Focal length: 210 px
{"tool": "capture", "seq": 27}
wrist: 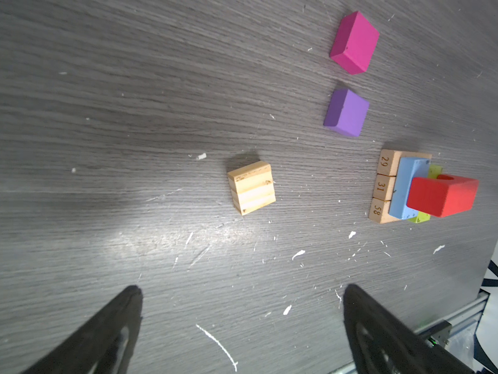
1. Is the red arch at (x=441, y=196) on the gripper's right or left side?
Right.
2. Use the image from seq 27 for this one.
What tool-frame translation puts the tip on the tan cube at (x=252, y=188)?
Right 0.011m, then up 0.014m, then forward 0.071m.
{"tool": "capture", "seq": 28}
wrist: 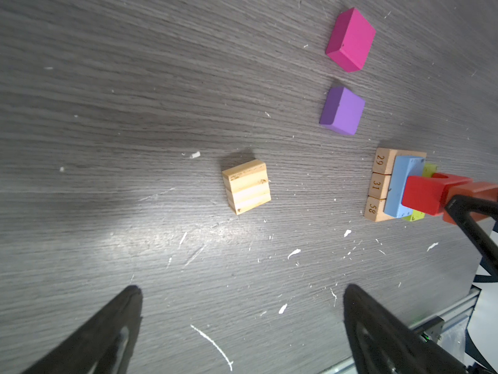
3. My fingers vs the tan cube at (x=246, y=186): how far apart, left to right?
Right 0.006m.
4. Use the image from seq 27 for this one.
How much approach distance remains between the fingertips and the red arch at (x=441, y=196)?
0.100m.
